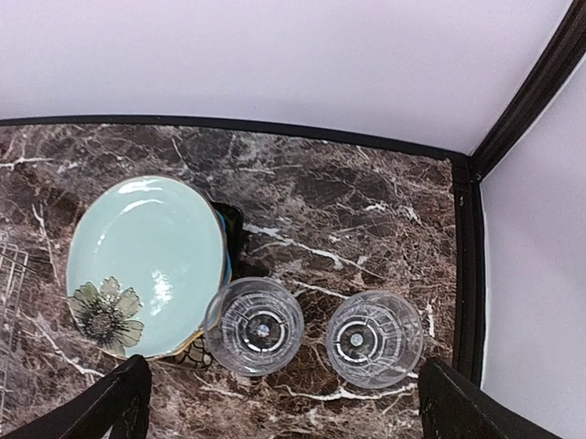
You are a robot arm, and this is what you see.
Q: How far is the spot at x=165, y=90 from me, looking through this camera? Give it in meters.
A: 0.422
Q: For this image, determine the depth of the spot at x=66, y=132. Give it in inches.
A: 18.3
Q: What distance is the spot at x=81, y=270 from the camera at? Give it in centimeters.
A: 30.3
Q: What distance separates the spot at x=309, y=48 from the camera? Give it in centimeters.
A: 32.8
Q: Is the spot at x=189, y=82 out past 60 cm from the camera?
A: No
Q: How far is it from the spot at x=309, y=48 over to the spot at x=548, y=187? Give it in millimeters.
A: 325
